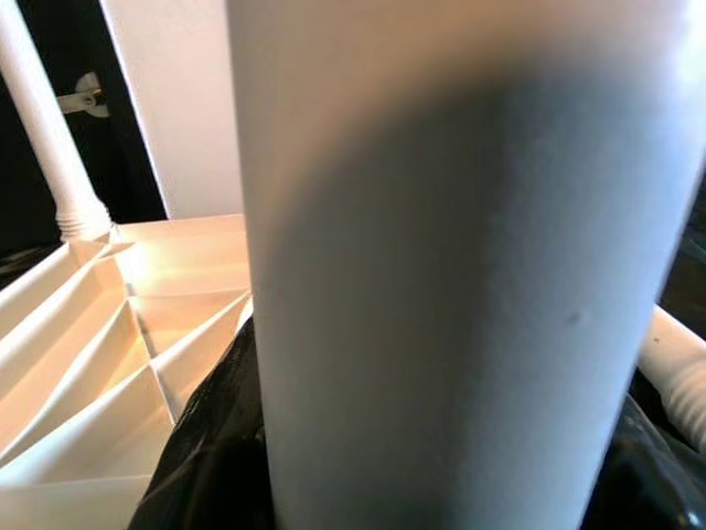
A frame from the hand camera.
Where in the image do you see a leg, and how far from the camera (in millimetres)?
(440, 276), 49 millimetres
